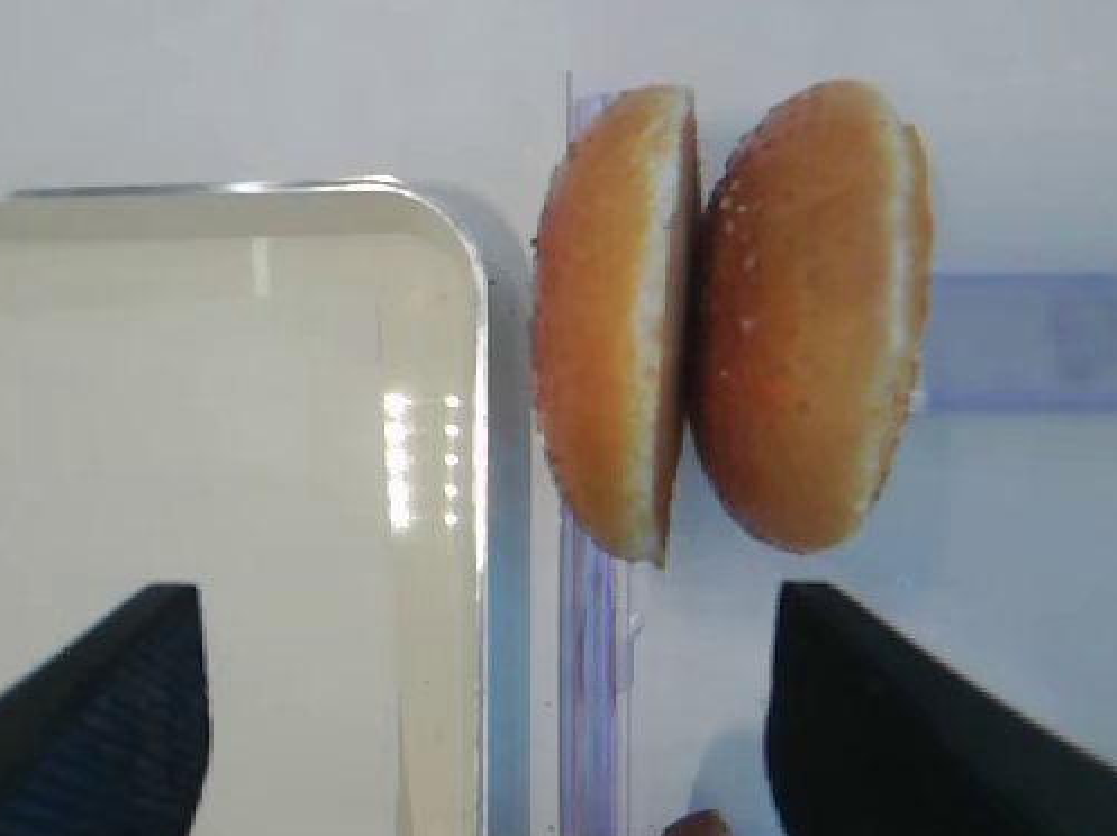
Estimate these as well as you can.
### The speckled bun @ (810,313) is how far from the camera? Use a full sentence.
In this image, the depth of the speckled bun @ (810,313) is roughly 18.6 cm.

